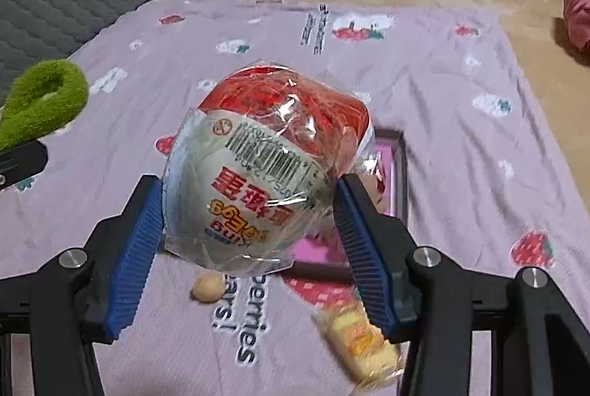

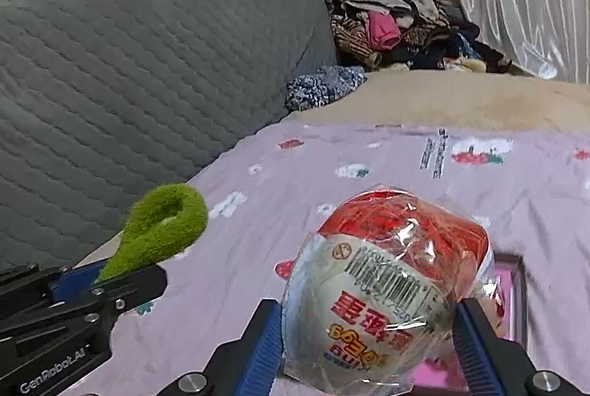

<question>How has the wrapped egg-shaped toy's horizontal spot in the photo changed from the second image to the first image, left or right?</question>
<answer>Left</answer>
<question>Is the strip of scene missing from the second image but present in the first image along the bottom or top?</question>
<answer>Bottom</answer>
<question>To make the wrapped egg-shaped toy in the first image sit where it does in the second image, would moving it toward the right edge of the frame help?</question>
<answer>Yes</answer>
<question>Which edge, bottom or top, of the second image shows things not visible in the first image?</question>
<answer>Top</answer>
